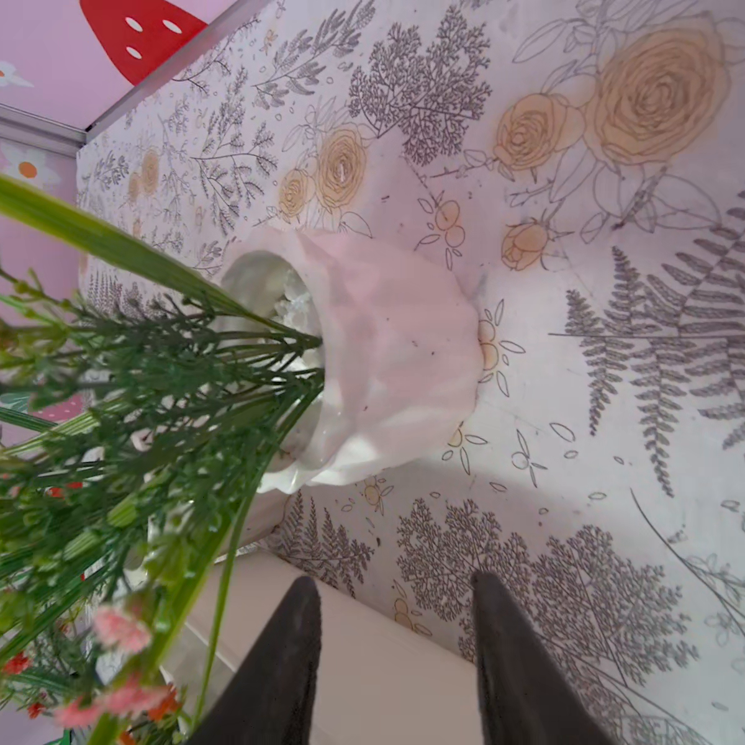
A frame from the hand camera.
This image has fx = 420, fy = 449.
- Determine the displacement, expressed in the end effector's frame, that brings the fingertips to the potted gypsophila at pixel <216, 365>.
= 5.2 cm left, 3.4 cm up and 4.5 cm forward.
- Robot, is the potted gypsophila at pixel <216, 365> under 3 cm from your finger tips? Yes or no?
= No.
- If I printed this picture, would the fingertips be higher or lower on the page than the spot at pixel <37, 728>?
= Higher.
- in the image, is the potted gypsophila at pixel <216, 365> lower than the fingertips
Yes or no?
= No.
